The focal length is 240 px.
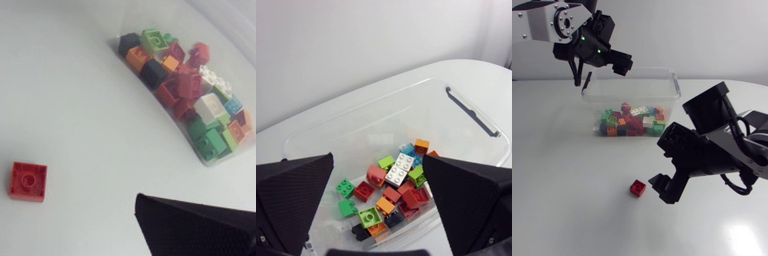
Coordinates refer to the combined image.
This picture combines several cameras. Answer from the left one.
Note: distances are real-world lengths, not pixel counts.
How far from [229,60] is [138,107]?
0.460ft

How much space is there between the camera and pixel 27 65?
0.28 meters

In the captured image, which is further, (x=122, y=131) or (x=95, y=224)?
(x=122, y=131)

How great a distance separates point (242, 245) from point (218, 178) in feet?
0.94

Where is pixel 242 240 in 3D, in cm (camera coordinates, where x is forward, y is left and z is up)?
(4.7, -2.9, -2.5)

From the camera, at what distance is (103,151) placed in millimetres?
262

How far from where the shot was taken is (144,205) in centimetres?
10.0

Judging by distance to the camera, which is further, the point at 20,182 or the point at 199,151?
the point at 199,151

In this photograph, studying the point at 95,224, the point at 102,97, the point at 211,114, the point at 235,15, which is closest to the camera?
the point at 235,15

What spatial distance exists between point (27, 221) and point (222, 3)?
0.27 m

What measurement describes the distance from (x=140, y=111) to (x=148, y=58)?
73 mm

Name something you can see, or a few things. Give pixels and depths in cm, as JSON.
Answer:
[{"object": "lone red brick", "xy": [28, 180], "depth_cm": 20.2}]

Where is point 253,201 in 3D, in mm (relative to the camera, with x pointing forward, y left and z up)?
(322, -205, -108)

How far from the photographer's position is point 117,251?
0.693 feet

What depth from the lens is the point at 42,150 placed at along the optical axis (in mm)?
233

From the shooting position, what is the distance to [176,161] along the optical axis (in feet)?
0.97

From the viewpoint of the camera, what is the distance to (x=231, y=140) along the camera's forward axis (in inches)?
10.29

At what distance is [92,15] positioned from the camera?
40.0 cm
